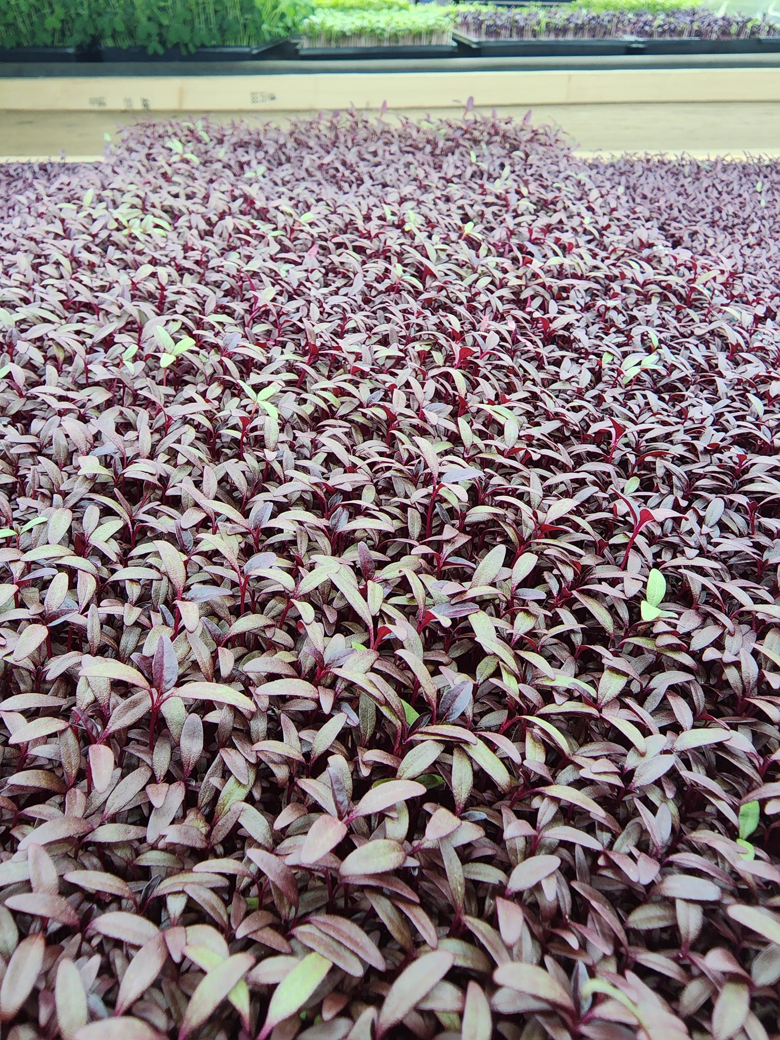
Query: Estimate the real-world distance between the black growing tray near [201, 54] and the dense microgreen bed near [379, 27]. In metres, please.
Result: 0.28 meters.
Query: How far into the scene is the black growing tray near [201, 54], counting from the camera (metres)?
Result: 1.19 meters.
